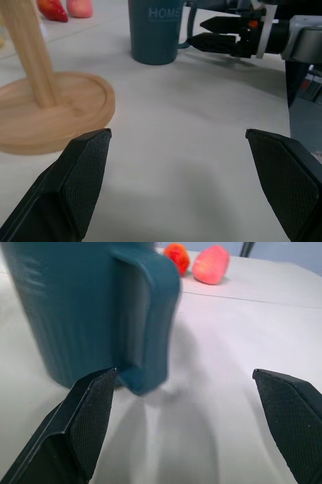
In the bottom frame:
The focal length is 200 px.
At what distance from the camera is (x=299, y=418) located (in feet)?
0.220

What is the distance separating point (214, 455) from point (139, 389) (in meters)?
0.055

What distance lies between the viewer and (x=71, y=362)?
0.372 feet

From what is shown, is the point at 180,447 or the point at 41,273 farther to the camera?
the point at 180,447

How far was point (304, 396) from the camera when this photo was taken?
0.221ft

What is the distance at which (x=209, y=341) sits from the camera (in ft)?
0.643

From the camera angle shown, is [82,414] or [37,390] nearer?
[82,414]

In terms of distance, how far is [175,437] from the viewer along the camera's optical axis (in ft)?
0.368

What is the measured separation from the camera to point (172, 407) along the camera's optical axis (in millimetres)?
128

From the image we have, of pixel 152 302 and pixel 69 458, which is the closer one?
pixel 69 458

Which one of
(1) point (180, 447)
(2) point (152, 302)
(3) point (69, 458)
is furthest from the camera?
(1) point (180, 447)

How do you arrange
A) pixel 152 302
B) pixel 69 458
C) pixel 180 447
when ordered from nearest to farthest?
pixel 69 458, pixel 152 302, pixel 180 447

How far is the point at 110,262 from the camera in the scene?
0.082 meters

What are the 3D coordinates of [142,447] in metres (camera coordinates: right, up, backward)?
(-0.008, -0.046, -0.106)

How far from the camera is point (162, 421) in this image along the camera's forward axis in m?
0.120

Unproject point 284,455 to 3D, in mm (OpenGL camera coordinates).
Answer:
(47, -35, -73)

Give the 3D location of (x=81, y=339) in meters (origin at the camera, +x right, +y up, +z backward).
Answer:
(-0.040, 0.012, -0.103)

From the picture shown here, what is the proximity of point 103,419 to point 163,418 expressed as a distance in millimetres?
50

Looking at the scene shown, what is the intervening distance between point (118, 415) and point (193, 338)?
0.364 ft

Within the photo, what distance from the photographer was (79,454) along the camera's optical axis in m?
0.061

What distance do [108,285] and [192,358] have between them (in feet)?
0.335

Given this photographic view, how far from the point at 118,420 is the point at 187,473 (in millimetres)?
47

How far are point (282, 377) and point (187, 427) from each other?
61mm
